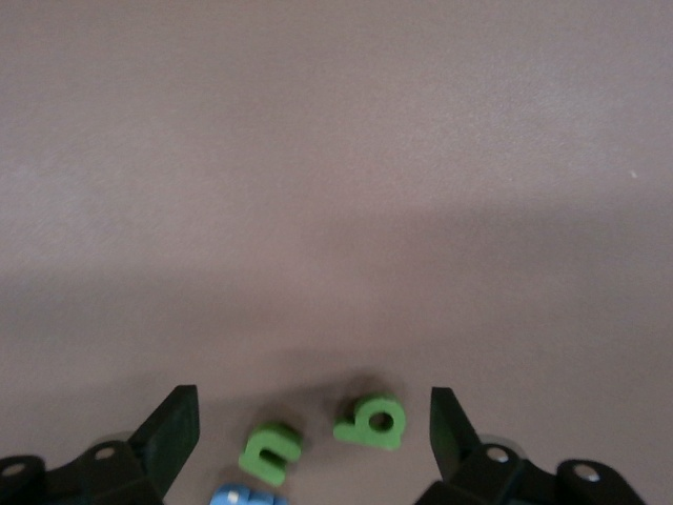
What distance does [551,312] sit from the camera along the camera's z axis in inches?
7.72

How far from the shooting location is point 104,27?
171mm

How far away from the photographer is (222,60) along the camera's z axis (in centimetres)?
17.5

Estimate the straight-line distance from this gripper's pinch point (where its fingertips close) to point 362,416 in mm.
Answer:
34

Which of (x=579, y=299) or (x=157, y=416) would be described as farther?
(x=579, y=299)

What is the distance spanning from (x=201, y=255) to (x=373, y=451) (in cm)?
12.6

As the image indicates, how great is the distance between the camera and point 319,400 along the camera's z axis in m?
0.194

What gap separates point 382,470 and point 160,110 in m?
0.197

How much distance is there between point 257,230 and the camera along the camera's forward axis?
0.604 feet

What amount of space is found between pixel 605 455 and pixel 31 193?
30.1cm

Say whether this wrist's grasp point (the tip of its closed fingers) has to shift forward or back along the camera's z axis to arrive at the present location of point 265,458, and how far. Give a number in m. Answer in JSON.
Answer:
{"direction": "forward", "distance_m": 0.026}

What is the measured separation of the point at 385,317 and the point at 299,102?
0.343 feet

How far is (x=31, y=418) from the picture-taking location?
0.614 feet

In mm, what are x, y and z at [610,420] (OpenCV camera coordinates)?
(137, 83, 204)

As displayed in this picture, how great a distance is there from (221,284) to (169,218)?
3.7 centimetres

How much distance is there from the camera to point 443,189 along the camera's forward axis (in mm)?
187

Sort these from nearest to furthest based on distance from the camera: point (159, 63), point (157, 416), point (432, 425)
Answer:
point (157, 416) → point (432, 425) → point (159, 63)

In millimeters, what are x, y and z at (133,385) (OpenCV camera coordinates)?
(-96, 60, 188)

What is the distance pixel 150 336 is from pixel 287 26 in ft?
0.495

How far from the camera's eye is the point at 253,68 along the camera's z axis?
17.6cm

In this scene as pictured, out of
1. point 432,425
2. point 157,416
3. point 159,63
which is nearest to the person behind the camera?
point 157,416

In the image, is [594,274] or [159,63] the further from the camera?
[594,274]

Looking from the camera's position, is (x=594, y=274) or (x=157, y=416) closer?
(x=157, y=416)

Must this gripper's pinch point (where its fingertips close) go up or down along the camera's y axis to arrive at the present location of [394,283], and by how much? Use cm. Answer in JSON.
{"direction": "up", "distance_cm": 5.0}

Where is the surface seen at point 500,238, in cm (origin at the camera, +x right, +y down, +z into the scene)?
(7.5, -0.9, 19.1)

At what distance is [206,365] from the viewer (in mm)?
189

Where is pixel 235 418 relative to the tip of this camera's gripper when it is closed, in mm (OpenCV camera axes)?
(-39, 14, 29)
